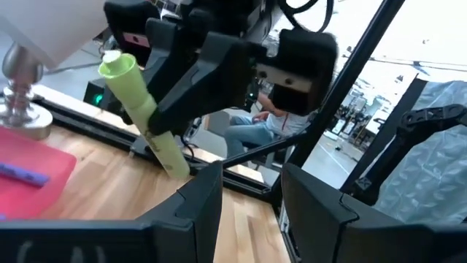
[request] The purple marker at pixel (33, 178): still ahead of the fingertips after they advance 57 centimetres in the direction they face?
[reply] no
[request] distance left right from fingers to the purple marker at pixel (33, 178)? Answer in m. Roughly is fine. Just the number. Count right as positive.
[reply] -0.35
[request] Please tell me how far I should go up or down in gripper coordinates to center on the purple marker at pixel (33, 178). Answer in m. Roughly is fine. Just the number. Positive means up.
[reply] -0.15
